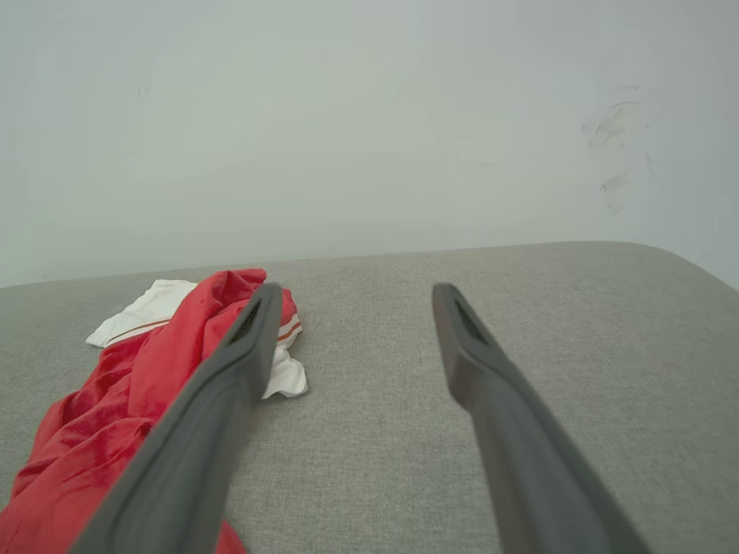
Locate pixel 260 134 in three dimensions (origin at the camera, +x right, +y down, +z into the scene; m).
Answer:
(-0.182, -0.239, 0.613)

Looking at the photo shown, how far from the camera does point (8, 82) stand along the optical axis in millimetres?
585

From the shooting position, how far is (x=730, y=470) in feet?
0.69

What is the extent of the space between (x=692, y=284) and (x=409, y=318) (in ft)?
0.97

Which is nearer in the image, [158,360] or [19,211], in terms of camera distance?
[158,360]

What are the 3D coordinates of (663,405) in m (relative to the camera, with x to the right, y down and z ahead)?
(0.196, 0.085, 0.252)

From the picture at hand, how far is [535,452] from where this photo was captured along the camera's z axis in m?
0.06

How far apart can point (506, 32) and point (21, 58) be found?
78.6cm

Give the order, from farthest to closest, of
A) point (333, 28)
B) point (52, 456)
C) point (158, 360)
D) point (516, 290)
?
point (333, 28)
point (516, 290)
point (158, 360)
point (52, 456)

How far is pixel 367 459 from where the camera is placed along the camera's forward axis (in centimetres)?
23.1

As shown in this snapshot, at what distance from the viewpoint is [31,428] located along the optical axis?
0.880ft

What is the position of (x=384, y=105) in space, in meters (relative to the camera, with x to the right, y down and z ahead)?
(0.024, -0.272, 0.589)

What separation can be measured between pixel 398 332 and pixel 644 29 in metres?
0.59

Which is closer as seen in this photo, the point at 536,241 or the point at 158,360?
the point at 158,360

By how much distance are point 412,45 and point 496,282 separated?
38.8cm

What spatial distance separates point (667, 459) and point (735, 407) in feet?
0.24

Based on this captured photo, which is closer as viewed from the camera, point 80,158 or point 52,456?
point 52,456

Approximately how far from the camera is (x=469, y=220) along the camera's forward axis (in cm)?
66.8

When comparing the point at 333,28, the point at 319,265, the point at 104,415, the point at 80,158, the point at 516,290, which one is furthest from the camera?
the point at 80,158

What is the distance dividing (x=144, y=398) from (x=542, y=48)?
2.150 ft

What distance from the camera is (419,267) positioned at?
0.46 metres

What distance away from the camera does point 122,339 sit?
13.21 inches

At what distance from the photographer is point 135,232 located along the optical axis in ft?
2.30
